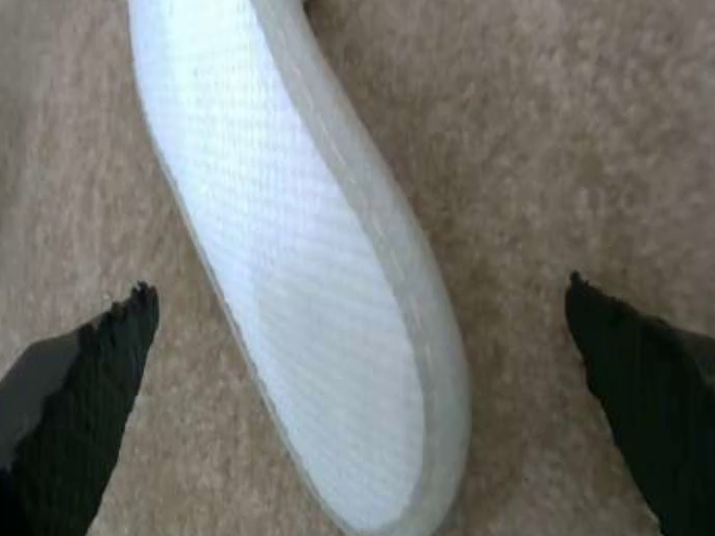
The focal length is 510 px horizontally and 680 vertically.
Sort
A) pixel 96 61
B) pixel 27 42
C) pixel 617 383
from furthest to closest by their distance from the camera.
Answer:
pixel 27 42
pixel 96 61
pixel 617 383

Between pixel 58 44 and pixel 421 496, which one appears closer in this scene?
pixel 421 496

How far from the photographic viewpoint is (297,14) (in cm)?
13.8

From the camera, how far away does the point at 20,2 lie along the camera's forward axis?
0.384m

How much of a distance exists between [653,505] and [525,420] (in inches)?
1.49

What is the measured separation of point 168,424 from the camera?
0.692 feet

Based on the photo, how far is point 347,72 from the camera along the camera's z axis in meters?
0.184

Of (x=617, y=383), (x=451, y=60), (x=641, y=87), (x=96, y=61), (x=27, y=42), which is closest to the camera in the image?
(x=617, y=383)

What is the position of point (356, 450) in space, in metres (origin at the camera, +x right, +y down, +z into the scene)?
(0.000, 0.036, 0.131)

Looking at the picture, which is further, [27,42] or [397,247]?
[27,42]

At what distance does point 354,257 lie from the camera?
0.394ft

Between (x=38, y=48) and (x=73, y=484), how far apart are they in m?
0.352

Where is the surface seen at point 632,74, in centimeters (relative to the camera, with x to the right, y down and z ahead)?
(6.8, -3.6, 13.1)

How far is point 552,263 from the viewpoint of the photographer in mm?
135

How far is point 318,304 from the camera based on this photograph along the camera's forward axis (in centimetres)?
13.3

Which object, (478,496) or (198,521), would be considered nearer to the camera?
(478,496)

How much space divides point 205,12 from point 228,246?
5.5cm

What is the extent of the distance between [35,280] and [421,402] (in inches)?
11.38

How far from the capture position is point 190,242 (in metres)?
0.221

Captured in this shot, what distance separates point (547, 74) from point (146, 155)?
0.192 m

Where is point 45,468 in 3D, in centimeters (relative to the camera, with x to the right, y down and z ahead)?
(-4.9, 2.4, 7.5)

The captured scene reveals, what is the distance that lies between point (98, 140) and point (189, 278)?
113 millimetres

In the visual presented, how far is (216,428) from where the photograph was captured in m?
0.194
